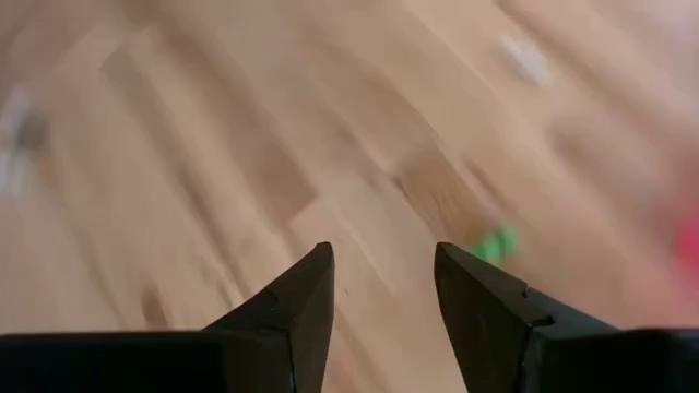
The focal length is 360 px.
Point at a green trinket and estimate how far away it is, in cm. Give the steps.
Pixel: (496, 242)
Edge pixels: (488, 236), (504, 258)
Apparent size = sqrt((504 - 488)^2 + (258 - 236)^2) = 27 px
Physical size: about 1.6 cm
Distance = focal length * physical size / apparent size = 360 * 1.6 / 27 = 21.3 cm
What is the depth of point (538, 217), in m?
0.216
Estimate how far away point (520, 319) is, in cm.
6.1
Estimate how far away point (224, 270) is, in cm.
25.3
